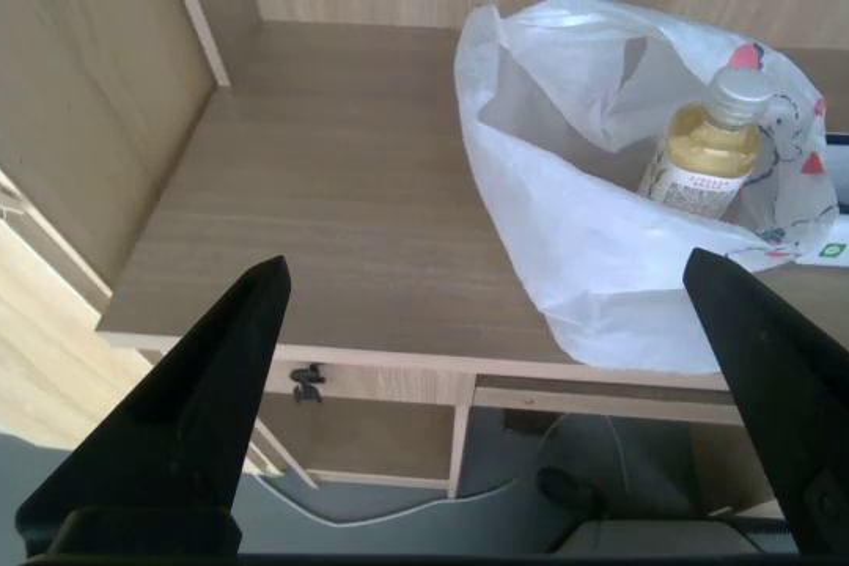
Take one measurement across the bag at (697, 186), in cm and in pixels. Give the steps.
Physical size ≈ 24.8 cm
Endpoints: (478, 186), (832, 186)
Size in the image = 832 − 478 = 354 px
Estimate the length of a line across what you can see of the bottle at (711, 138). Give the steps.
Physical size ≈ 6.2 cm
Endpoints: (671, 120), (756, 158)
Size in the image = √((756 − 671)² + (158 − 120)²) = 93 px
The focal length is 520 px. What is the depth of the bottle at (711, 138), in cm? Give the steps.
Depth = focal length × physical size / size in the image = 520 × 6.2 / 93 = 34.7 cm
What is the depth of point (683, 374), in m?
0.41
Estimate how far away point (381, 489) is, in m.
1.03
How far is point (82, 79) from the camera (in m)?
0.42
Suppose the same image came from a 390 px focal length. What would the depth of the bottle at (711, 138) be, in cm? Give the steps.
Depth = focal length × physical size / size in the image = 390 × 6.2 / 93 = 26.0 cm
